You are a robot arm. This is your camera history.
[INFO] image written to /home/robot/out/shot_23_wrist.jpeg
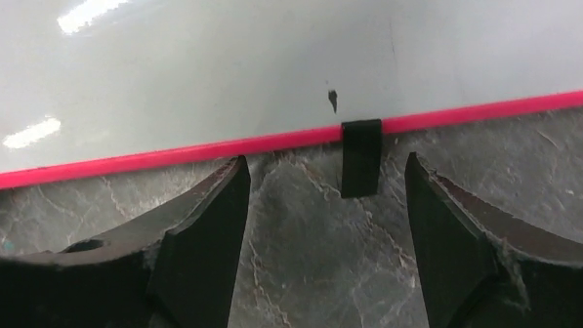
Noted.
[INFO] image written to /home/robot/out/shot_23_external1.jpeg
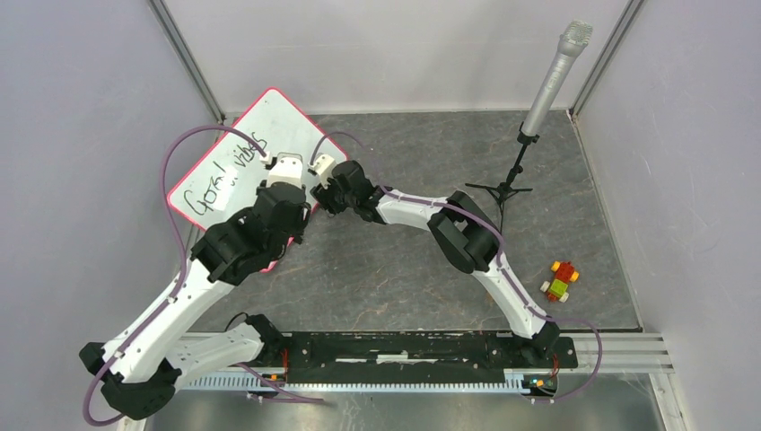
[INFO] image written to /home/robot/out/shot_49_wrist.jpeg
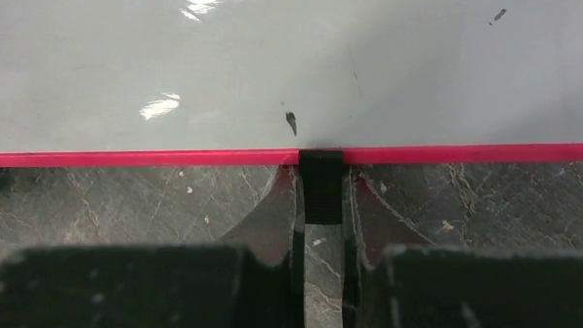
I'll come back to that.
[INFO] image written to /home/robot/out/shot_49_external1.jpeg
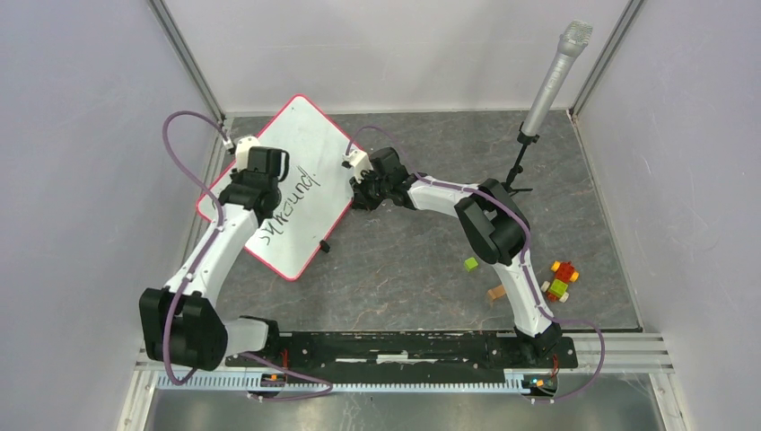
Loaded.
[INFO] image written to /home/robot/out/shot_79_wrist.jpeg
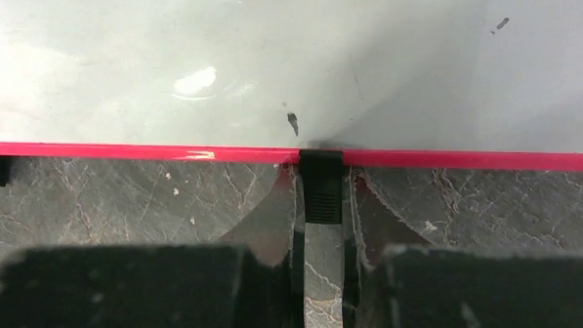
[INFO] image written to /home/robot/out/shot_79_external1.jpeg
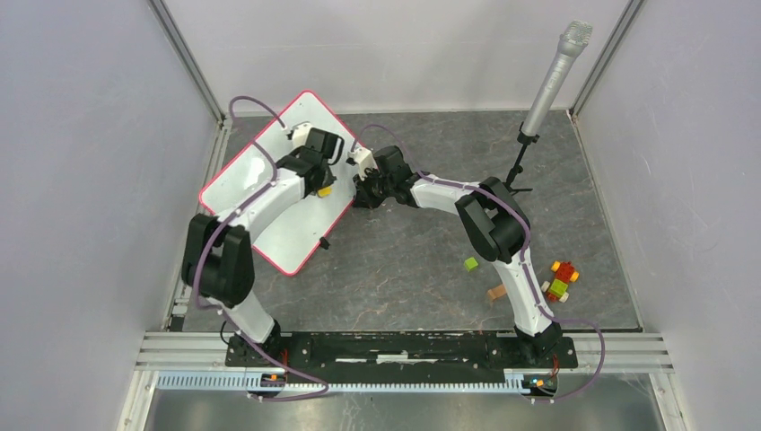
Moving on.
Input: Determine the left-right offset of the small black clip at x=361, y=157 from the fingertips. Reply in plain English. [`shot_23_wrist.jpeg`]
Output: My estimate is 1 cm right.
